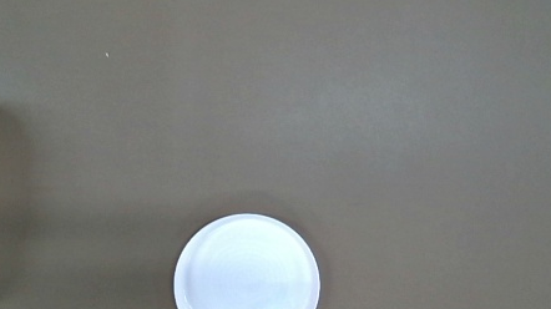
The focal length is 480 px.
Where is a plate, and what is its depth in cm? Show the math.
Position in the image: (247, 268)
Edges: (175, 285), (319, 285)
Span in the image = 319 - 175 = 144 px
True span ≈ 18.5 cm
Distance from the camera = focal length × true span / span in the image = 480 × 18.5 / 144 = 61.7 cm
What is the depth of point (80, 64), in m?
0.604
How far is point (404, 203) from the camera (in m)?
0.629
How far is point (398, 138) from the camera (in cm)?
62.3
